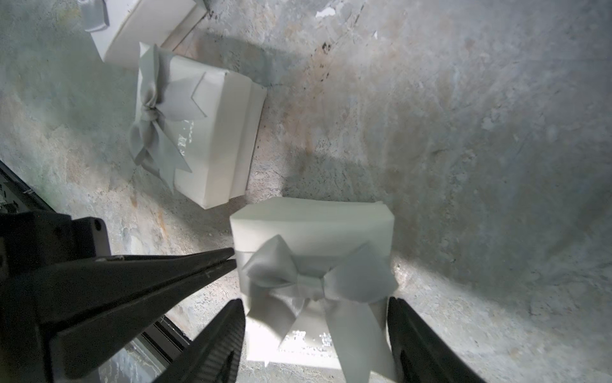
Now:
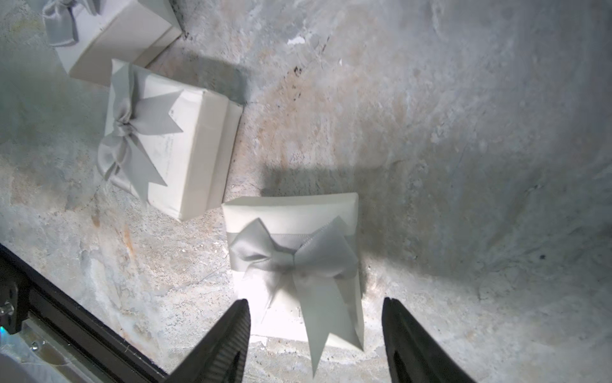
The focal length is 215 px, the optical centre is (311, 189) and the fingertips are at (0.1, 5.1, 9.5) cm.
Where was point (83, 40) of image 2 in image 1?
[114, 24]
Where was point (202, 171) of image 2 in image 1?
[225, 159]
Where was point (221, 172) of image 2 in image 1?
[244, 158]
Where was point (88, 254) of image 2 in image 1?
[129, 231]
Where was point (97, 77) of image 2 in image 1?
[128, 61]
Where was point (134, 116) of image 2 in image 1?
[160, 100]
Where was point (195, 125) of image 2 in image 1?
[217, 110]
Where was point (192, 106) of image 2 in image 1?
[214, 90]
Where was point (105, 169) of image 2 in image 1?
[135, 154]
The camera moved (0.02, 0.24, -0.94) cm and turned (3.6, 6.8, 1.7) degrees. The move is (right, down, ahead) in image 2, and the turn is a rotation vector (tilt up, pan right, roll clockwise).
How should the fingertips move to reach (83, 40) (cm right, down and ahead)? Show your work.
Match in image 1: (114, 24)
Lens distortion: small
Without the rotation = (114, 24) rotated by (-3.6, -6.8, -1.7) degrees = (67, 32)
Disparity in x = 67 - 83 = -16 px
Pixels from centre = 67 - 311 = -244 px
Depth = (focal length × move right - pixels from centre × move ahead) / disparity = (215 × 0.02 - (-244) × (-0.94)) / (-16) = (4.3 - 229.36) / (-16) = -225.06 / (-16) = 14.1 cm
Right of the camera ≈ -15.0 cm
Down from the camera ≈ -9.1 cm
From the fingertips = (right, down, depth) - fingertips = (-15.0, -9.1, 14.1) - (0.1, 5.1, 9.5) = (-15.1, -14.2, 4.6) cm
Between the fingers? no
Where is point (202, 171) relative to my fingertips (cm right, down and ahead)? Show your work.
Match in image 1: (225, 159)
Lens distortion: small
Without the rotation = (225, 159) rotated by (-3.6, -6.8, -1.7) degrees = (194, 174)
Disparity in x = 194 - 202 = -8 px, too small to triangulate
Estimated depth ≈ 13.2 cm
Right of the camera = (x - centre x) × depth / focal length = (202 - 311) × 13.2 / 215 = -6.7 cm
Down from the camera = (y - centre y) × depth / focal length = (171 - 189) × 13.2 / 215 = -1.1 cm
From the fingertips = (right, down, depth) - fingertips = (-6.7, -1.1, 13.2) - (0.1, 5.1, 9.5) = (-6.8, -6.2, 3.7) cm
Between the fingers? no
